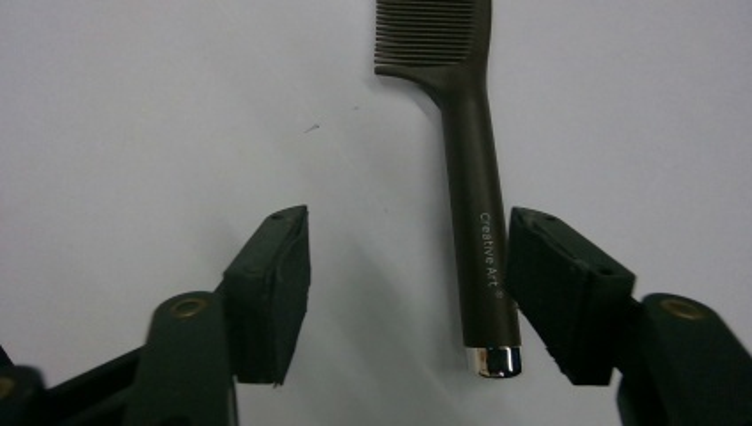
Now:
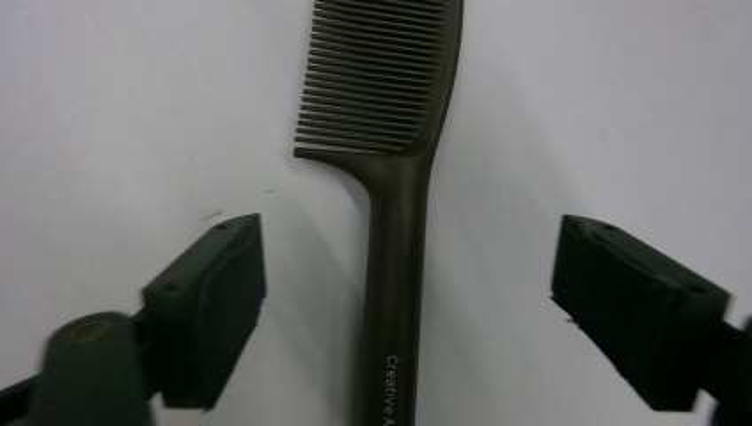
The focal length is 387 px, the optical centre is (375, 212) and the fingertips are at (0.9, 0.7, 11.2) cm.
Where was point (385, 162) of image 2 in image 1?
[448, 74]
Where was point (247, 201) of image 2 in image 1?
[338, 116]
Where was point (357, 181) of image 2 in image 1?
[427, 95]
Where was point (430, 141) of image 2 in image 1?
[481, 50]
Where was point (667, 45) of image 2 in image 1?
out of view
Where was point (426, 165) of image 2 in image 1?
[484, 75]
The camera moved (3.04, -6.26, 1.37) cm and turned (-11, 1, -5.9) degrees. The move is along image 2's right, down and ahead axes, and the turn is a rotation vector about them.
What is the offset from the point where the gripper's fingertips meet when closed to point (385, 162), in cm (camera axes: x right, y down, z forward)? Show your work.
Match in image 1: (448, 74)
Lens distortion: small
With the camera's turn undone = (448, 74) rotated by (11, -1, 5.9) degrees = (466, -7)
Disparity in y = -7 - 162 = -169 px
Pixels from centre = -7 - 212 = -219 px
Depth = (focal length * move down - pixels from centre * move ahead) / disparity = (387 * (-6.26) - (-219) * 1.37) / (-169) = (-2422.62 - (-300.03)) / (-169) = -2122.59 / (-169) = 12.6 cm
Right of the camera = (x - centre x) * depth / focal length = (385 - 375) * 12.6 / 387 = 0.3 cm
Down from the camera = (y - centre y) * depth / focal length = (162 - 212) * 12.6 / 387 = -1.6 cm
Offset = (right, down, depth) - fingertips = (0.3, -1.6, 12.6) - (0.9, 0.7, 11.2) = (-0.6, -2.3, 1.4) cm
Between the fingers? no
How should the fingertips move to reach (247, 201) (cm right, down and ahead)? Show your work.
Match in image 1: (338, 116)
Lens distortion: small
With the camera's turn undone = (338, 116) rotated by (11, -1, 5.9) degrees = (343, 28)
Disparity in y = 28 - 201 = -173 px
Pixels from centre = 28 - 212 = -184 px
Depth = (focal length * move down - pixels from centre * move ahead) / disparity = (387 * (-6.26) - (-184) * 1.37) / (-173) = (-2422.62 - (-252.08)) / (-173) = -2170.54 / (-173) = 12.5 cm
Right of the camera = (x - centre x) * depth / focal length = (247 - 375) * 12.5 / 387 = -4.1 cm
Down from the camera = (y - centre y) * depth / focal length = (201 - 212) * 12.5 / 387 = -0.4 cm
Offset = (right, down, depth) - fingertips = (-4.1, -0.4, 12.5) - (0.9, 0.7, 11.2) = (-5.0, -1.1, 1.3) cm
Between the fingers? no
